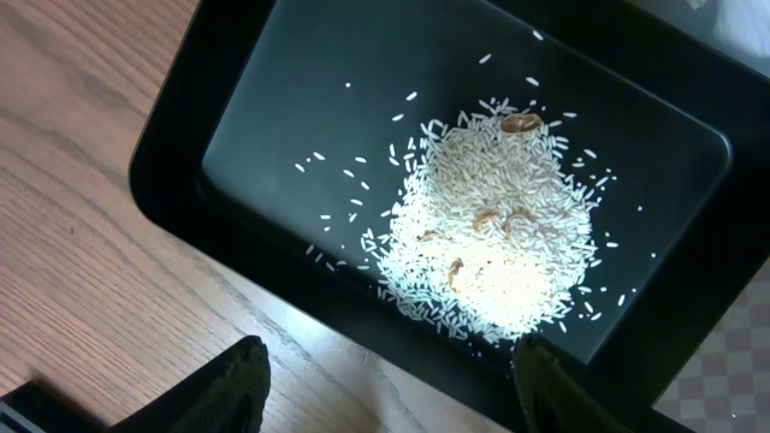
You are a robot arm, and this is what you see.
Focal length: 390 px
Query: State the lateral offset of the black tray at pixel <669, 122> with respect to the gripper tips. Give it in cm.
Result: right 14.3 cm
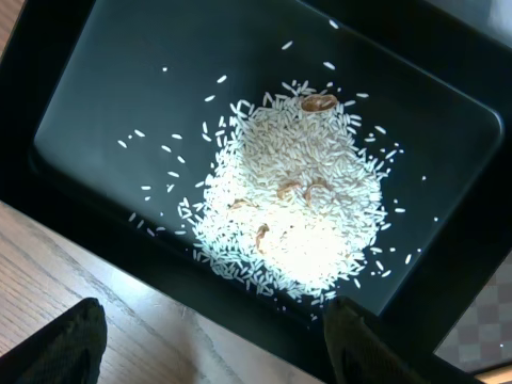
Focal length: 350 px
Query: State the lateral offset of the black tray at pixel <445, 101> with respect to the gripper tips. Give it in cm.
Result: right 13.5 cm
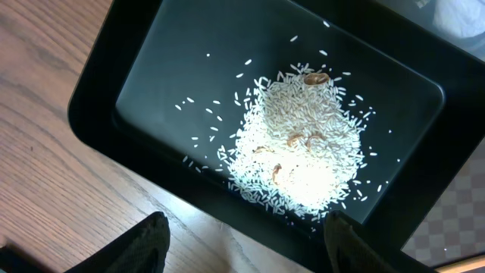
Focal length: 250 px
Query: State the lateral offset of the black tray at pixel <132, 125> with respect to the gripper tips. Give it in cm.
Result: left 10.2 cm
